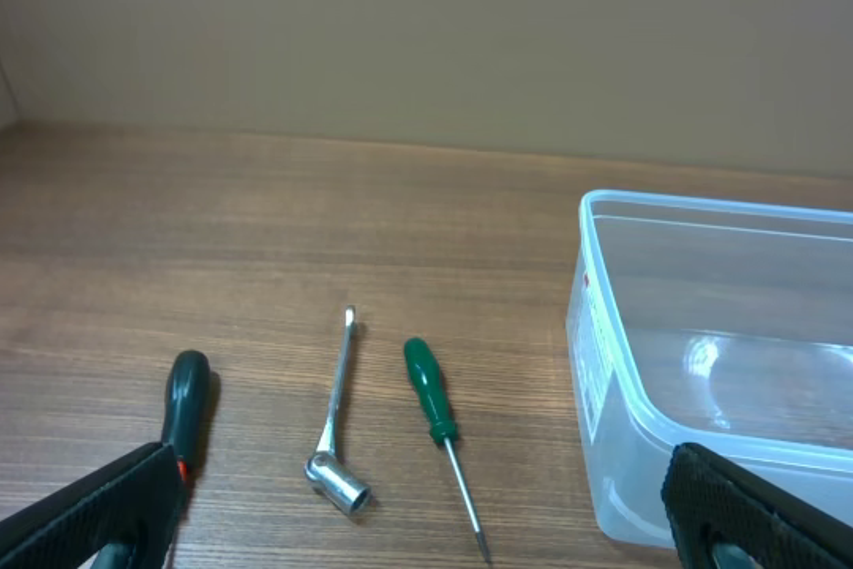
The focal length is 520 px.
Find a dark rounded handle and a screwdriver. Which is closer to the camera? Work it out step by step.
Dark rounded handle: pixel (190, 380), depth ≈ 28.1 cm
Screwdriver: pixel (420, 362), depth ≈ 31.1 cm
Comparison: 28.1 < 31.1
Answer: dark rounded handle
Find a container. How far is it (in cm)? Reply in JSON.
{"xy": [751, 310], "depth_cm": 33.3}
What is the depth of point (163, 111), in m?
0.600
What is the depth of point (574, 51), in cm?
52.9
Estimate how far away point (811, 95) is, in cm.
54.0
